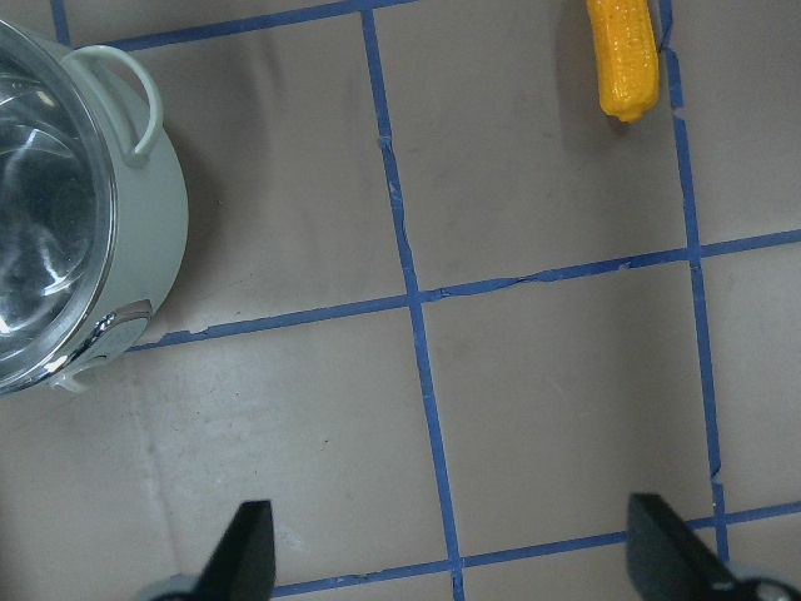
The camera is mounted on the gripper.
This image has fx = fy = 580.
To be in line with the corn seen at (627,56), the fingertips should slide 15.1cm to the right.
To be level with the corn seen at (627,56), the gripper must still advance 28.3cm.
Judging by the wrist camera, the tool tip reaches alignment with the corn seen at (627,56) by moving up.
